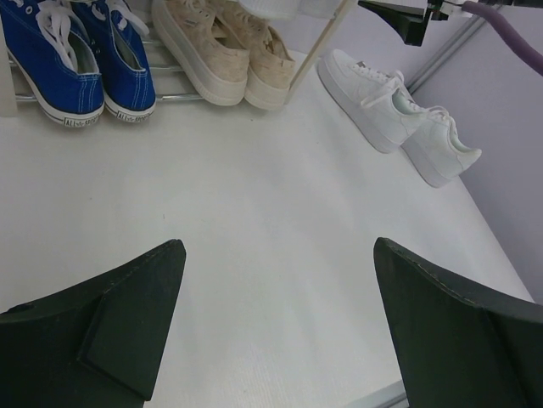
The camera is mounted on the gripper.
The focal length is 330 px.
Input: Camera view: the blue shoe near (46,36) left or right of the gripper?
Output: Left
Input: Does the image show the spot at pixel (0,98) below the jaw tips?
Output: No
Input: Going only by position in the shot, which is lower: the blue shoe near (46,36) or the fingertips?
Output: The fingertips
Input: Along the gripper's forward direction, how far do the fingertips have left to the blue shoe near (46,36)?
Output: Approximately 28.9 cm
